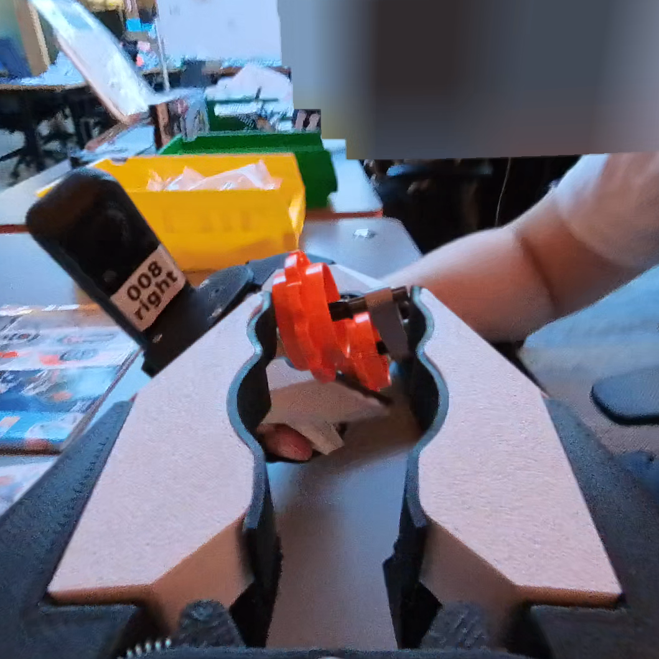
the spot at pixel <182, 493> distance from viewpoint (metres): 0.08
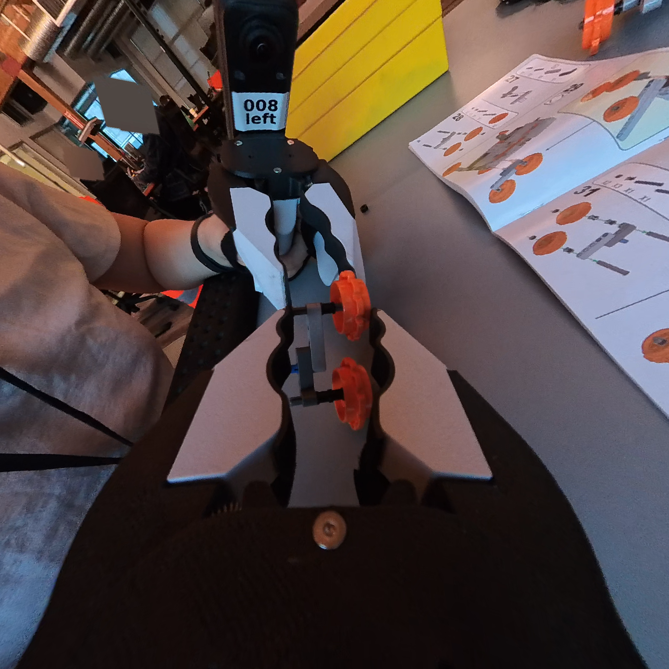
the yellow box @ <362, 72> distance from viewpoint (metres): 0.33
